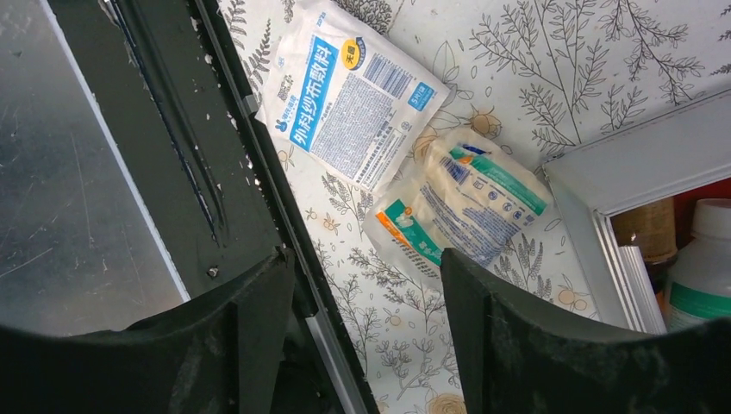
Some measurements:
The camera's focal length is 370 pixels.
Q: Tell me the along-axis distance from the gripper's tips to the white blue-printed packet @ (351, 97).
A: ~0.130 m
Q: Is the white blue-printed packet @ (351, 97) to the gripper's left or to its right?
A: Left
